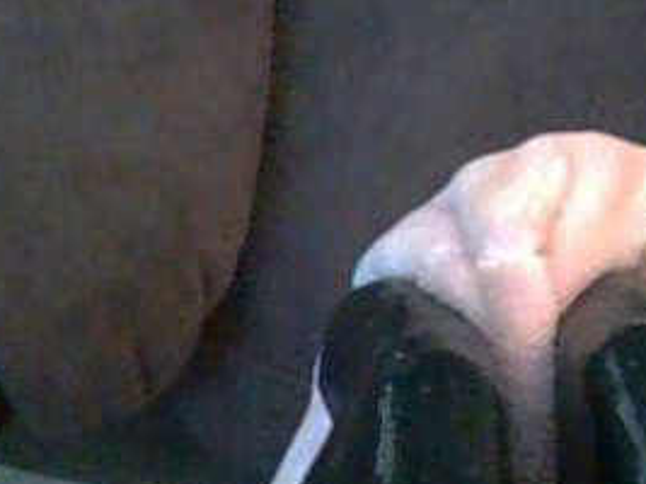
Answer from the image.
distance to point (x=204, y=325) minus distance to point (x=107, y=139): 0.058 metres
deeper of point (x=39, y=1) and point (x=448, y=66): Point (x=448, y=66)
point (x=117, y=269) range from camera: 0.246 metres
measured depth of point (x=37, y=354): 0.237 metres
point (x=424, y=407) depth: 0.069 metres
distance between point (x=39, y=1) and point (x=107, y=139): 0.035 metres
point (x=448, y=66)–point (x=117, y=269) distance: 0.116 metres
